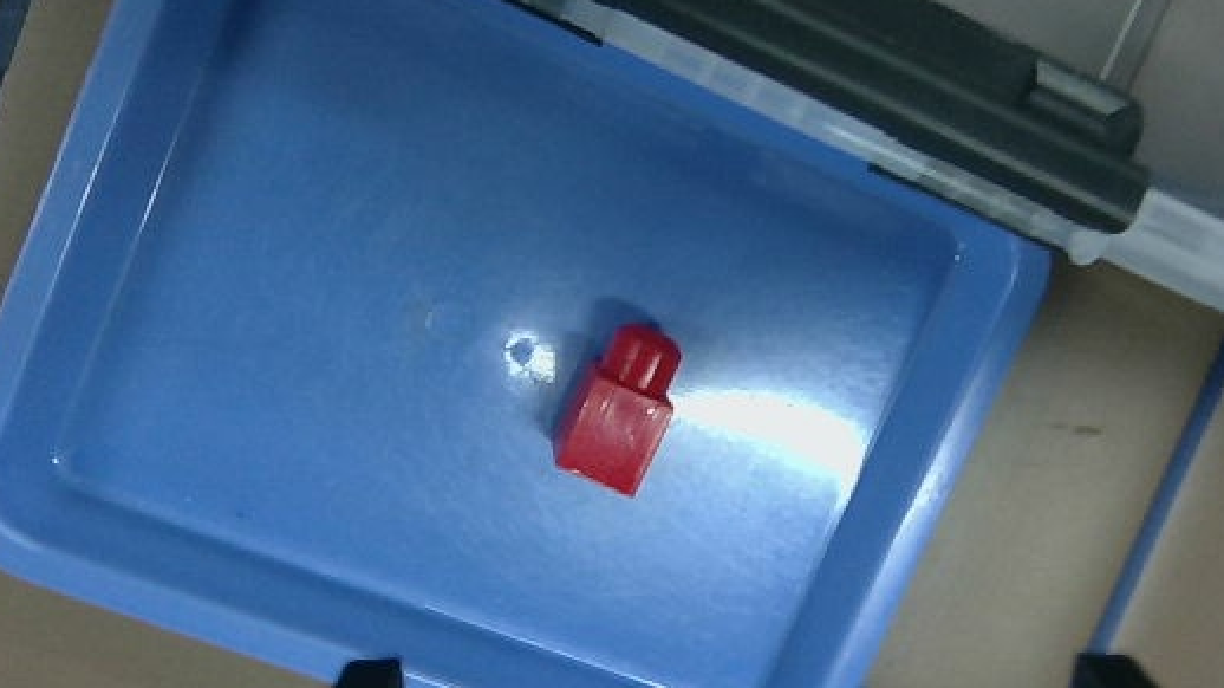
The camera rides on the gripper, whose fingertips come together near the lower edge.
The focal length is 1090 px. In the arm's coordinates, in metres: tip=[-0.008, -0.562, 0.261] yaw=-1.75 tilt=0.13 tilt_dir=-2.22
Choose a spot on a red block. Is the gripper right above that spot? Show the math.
Red block: at (620, 410)
Where the gripper would land: (615, 327)
Error right in the image ≈ 0.000 m
Error up in the image ≈ -0.026 m
Image right, in the arm's axes = (cos(yaw), sin(yaw)) = (cos(-1.75), sin(-1.75)) = (-0.178, -0.984)
Image up, in the arm's axes = (-sin(yaw), cos(yaw)) = (0.984, -0.178)
Move = error right · image right + error up · image up = 0.000 · (-0.178, -0.984) + (-0.026) · (0.984, -0.178) = (-0.026, 0.005) m
Goal = tip + move = (-0.008, -0.562) + (-0.026, 0.005) = (-0.034, -0.557) m
Length of the move = √((-0.026)² + 0.005²) = 0.026 m
Lined up (within 0.02 m)? 0.026 ≥ 0.02, so no
